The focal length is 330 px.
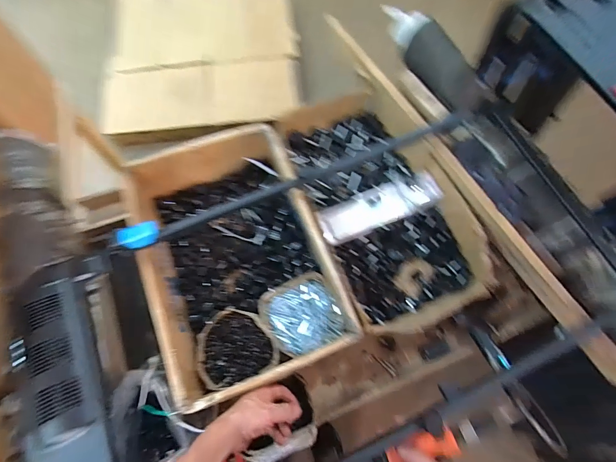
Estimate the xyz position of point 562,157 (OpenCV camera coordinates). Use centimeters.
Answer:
(80.6, -23.3, 105.2)

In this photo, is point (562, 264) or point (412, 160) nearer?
point (562, 264)

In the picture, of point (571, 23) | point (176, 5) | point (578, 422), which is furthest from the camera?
point (176, 5)

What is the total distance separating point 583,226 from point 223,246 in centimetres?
76.1

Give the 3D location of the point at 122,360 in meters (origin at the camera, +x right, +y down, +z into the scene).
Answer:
(-0.443, 0.310, 0.792)

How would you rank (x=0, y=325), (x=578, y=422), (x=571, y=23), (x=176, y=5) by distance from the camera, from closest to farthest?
1. (x=0, y=325)
2. (x=571, y=23)
3. (x=578, y=422)
4. (x=176, y=5)

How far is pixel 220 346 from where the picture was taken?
69.2cm

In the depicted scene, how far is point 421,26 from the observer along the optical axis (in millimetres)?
881

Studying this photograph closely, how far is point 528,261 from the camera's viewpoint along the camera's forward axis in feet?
2.223

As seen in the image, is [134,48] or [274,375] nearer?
[274,375]

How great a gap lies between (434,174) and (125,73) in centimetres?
169.6

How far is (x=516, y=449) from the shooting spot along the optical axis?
4.066 feet

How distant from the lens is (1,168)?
727 millimetres

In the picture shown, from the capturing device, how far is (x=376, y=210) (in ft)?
2.590

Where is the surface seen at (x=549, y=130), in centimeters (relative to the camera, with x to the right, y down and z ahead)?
(97.5, -40.7, 134.1)

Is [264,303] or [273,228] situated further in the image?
[273,228]

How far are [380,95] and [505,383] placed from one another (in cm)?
74.3

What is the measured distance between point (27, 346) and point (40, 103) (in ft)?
2.273

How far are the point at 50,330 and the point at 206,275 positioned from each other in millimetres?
323

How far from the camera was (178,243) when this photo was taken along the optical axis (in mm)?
815

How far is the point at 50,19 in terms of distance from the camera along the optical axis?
5.869ft

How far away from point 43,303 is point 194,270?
30.0 cm

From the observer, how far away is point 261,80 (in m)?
1.830
